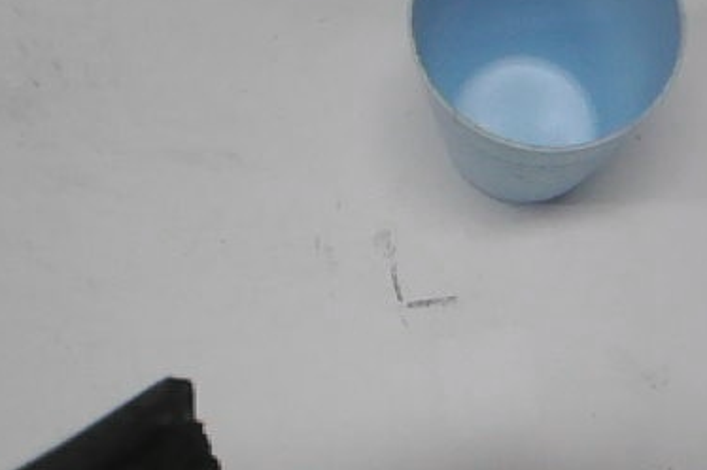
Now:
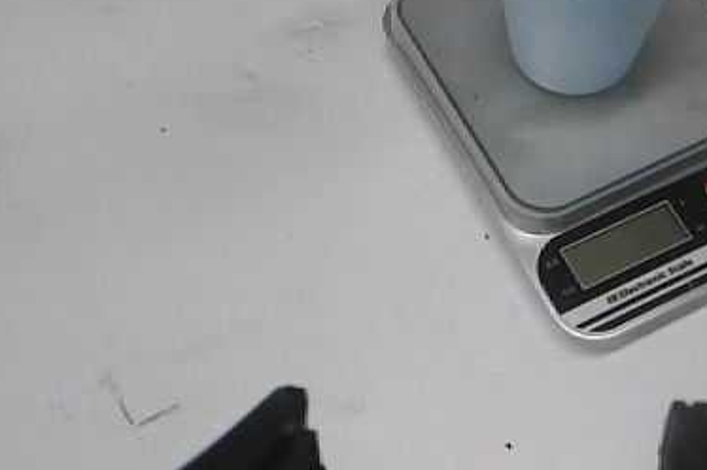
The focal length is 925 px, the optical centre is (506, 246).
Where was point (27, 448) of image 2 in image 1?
[279, 284]
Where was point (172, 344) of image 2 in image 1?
[467, 222]
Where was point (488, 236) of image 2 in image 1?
out of view
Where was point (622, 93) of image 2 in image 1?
out of view
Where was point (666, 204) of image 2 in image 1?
out of view
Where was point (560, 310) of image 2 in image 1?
out of view
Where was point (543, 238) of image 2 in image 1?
out of view
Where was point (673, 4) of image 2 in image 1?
out of view
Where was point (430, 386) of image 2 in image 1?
out of view
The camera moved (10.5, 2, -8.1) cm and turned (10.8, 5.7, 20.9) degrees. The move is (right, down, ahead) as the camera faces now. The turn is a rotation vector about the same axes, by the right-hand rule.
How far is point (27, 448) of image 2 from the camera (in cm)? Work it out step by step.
Same point in image 1: (279, 284)
Lens distortion: small
Corrected for the turn = (279, 284) rotated by (-10.8, -5.7, -20.9) degrees = (234, 564)
Shift in x = 234 - 27 = 207 px
Pixels from centre = 234 - 506 = -272 px
Depth = (focal length * move right - pixels from centre * move ahead) / shift = (925 * 10.5 - (-272) * (-8.1)) / 207 = (9712.5 - 2203.2) / 207 = 7509.3 / 207 = 36.3 cm
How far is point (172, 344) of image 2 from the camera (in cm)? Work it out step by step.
Same point in image 1: (467, 222)
Lens distortion: small
Corrected for the turn = (467, 222) rotated by (-10.8, -5.7, -20.9) degrees = (401, 427)
Shift in x = 401 - 172 = 229 px
Pixels from centre = 401 - 506 = -105 px
Depth = (focal length * move right - pixels from centre * move ahead) / shift = (925 * 10.5 - (-105) * (-8.1)) / 229 = (9712.5 - 850.5) / 229 = 8862 / 229 = 38.7 cm
